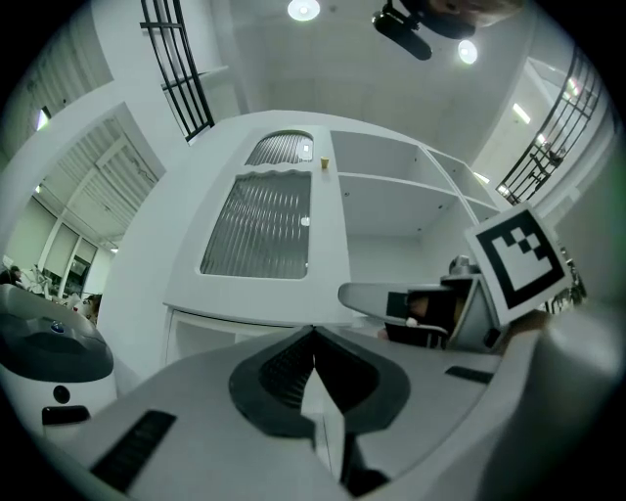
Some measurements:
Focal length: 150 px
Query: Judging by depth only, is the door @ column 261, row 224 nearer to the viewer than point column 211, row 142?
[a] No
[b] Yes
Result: b
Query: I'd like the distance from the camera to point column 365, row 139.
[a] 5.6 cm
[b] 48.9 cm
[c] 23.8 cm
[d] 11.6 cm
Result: b
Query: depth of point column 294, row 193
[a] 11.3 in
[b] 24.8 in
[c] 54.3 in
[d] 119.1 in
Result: a
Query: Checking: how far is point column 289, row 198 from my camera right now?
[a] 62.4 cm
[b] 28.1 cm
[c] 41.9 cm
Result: b
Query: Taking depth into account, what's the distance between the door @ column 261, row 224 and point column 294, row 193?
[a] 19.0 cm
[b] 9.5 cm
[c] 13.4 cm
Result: b
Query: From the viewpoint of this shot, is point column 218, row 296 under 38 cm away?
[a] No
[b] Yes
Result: b
